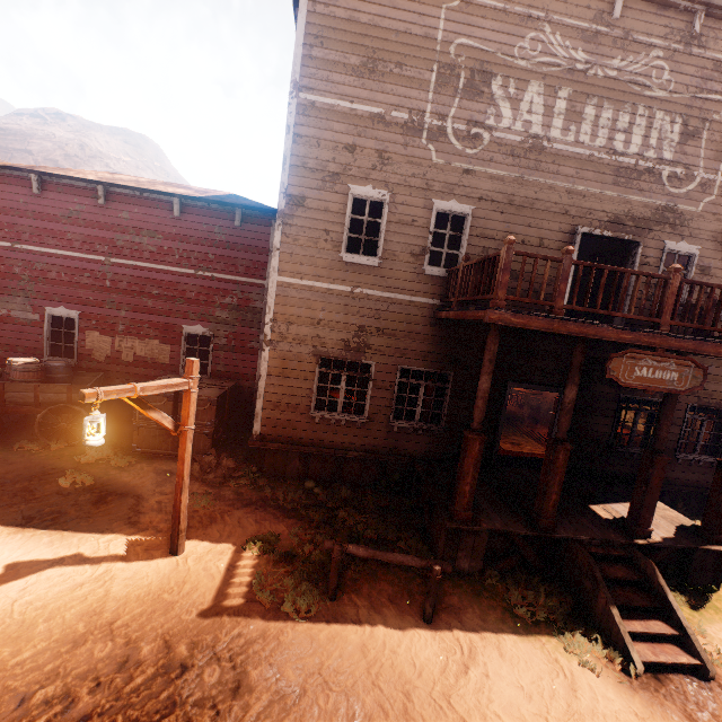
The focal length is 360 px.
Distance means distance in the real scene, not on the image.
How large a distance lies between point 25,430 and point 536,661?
12.9 meters

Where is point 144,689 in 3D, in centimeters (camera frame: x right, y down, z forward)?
(-243, 369, 405)

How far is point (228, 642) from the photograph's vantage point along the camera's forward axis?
4746 mm

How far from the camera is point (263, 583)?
5750mm

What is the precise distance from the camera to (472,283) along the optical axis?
7.05m

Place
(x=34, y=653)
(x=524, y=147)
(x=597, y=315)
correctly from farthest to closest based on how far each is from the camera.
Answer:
1. (x=597, y=315)
2. (x=524, y=147)
3. (x=34, y=653)

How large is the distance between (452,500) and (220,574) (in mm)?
4215

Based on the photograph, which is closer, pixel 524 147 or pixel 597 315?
pixel 524 147

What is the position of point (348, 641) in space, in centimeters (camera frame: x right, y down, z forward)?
(-18, 388, 500)

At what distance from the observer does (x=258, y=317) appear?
11.4 meters

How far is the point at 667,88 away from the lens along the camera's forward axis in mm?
8570

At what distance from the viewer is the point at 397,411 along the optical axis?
934 cm

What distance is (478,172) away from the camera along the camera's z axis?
8508mm

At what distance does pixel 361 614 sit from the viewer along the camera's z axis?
215 inches

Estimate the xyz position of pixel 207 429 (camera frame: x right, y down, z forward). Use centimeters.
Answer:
(-411, 182, 963)

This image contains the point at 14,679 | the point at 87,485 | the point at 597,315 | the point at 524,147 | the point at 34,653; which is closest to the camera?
the point at 14,679

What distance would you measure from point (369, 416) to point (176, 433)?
4.59m

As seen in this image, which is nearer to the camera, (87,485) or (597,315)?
(87,485)

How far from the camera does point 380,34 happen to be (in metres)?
7.93

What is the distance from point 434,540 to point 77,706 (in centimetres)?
558

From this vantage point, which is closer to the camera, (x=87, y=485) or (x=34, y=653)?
(x=34, y=653)

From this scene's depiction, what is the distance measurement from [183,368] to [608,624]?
11.8 meters

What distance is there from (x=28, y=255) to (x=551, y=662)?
15.6 m
